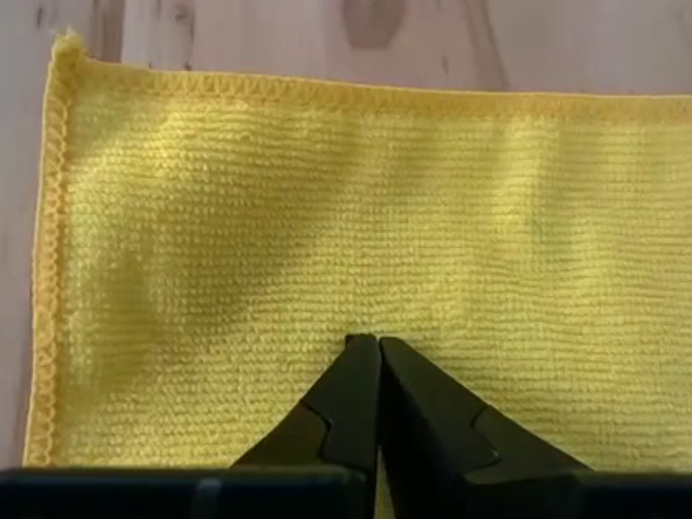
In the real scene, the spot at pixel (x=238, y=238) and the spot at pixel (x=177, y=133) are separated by 27 mm, point to point.
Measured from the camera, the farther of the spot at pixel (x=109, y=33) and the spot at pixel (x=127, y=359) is the spot at pixel (x=109, y=33).
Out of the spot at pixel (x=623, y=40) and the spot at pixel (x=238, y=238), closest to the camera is the spot at pixel (x=238, y=238).
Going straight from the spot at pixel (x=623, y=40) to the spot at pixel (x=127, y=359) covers 143 mm.
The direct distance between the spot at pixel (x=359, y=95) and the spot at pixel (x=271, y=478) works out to 104 mm.
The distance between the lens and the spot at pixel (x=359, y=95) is 124 mm.
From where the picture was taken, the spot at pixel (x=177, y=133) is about 118 mm away.
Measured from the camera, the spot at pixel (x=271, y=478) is 34 mm away.
